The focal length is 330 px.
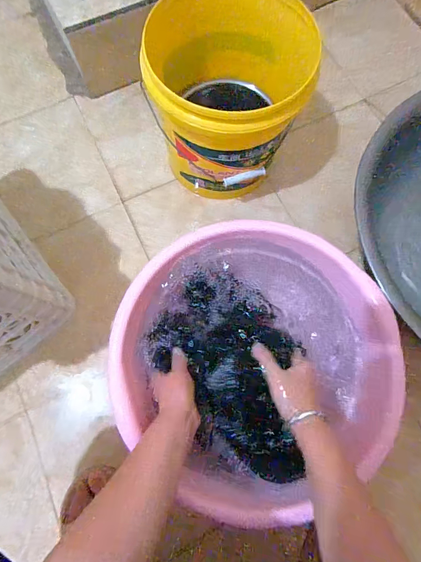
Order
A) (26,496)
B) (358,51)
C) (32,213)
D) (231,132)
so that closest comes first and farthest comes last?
(231,132)
(26,496)
(32,213)
(358,51)

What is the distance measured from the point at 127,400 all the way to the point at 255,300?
23.5cm

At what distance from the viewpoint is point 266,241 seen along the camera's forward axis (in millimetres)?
532

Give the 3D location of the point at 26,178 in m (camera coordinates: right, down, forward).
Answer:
(-0.410, -0.230, 0.716)

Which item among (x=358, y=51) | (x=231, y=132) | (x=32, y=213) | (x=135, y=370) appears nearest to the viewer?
(x=135, y=370)

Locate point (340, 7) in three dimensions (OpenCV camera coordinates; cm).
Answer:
(33.0, -69.4, 81.1)

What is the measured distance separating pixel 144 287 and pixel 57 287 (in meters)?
0.225

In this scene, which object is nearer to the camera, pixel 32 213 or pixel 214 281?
pixel 214 281

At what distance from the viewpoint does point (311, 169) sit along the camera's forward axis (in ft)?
2.569

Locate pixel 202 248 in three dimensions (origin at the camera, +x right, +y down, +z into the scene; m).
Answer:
(-0.012, -0.052, 0.518)

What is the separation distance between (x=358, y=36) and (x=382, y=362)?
33.65 inches

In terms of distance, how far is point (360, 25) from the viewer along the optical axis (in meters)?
0.827

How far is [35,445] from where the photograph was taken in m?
0.590

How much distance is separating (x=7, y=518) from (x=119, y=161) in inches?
26.91

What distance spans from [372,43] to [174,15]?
23.69 inches

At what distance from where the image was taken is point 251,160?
0.560m

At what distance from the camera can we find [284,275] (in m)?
0.543

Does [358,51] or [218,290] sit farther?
[358,51]

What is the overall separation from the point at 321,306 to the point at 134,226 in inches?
15.55

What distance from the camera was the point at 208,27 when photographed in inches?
22.04

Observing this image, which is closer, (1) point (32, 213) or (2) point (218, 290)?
(2) point (218, 290)

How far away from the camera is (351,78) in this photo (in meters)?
0.911

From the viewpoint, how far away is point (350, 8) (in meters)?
0.807
